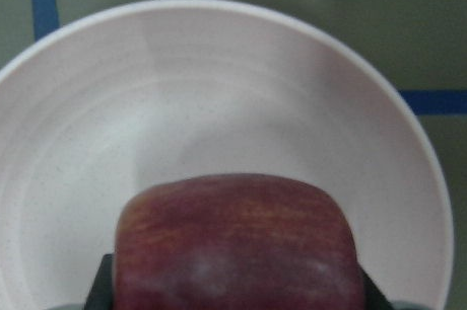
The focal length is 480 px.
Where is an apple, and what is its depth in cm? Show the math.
Position in the image: (240, 303)
Edge pixels: (114, 290), (362, 290)
Size in pixels = 362 - 114 = 248 px
Physical size ≈ 6.2 cm
Depth = focal length * physical size / size in pixels = 480 * 6.2 / 248 = 12.0 cm
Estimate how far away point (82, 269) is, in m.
0.201
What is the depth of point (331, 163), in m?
0.189
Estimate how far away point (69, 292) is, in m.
0.203
